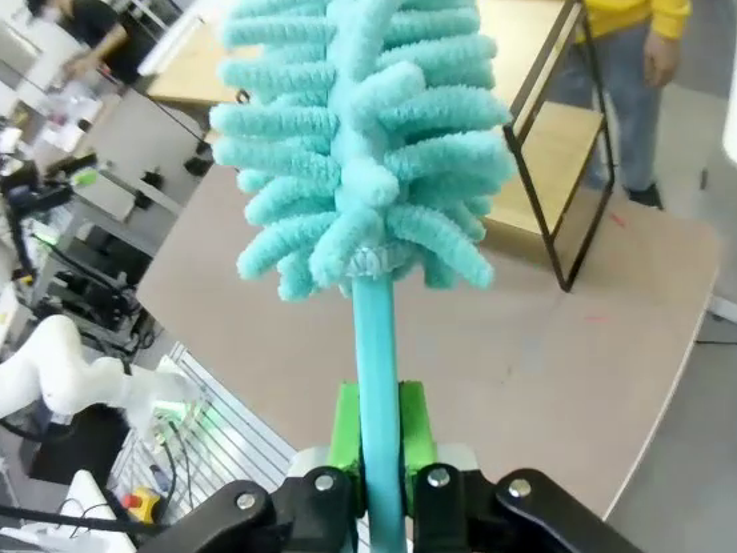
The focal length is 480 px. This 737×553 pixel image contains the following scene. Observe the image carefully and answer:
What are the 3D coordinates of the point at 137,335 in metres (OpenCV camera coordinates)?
(-1.311, 0.330, 2.524)

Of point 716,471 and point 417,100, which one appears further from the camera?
point 716,471

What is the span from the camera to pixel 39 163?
7.781ft

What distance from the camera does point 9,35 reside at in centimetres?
441.2

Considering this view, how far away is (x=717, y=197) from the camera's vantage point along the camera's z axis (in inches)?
53.27

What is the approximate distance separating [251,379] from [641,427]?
676mm

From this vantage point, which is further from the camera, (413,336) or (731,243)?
(731,243)

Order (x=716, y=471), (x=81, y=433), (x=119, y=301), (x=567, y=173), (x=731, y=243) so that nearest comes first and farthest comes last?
(x=567, y=173)
(x=716, y=471)
(x=731, y=243)
(x=81, y=433)
(x=119, y=301)

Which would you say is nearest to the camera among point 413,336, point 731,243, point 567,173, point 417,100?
point 417,100

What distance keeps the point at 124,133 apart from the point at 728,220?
4.145 metres

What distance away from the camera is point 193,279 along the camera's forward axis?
1.102 metres

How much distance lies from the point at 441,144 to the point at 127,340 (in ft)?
9.075

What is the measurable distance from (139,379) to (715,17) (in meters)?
2.634

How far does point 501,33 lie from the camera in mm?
448

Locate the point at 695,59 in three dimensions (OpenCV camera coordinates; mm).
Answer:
(1387, -934, 1582)

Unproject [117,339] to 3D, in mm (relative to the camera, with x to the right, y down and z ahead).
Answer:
(-1397, 346, 2435)

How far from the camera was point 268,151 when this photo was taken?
10.8 cm

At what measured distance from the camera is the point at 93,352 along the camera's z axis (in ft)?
8.064

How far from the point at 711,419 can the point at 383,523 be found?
151.2 cm

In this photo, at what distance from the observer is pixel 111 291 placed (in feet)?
7.817

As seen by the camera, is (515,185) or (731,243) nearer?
(515,185)

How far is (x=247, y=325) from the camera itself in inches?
37.44

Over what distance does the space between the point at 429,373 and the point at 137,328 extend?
2.307 meters
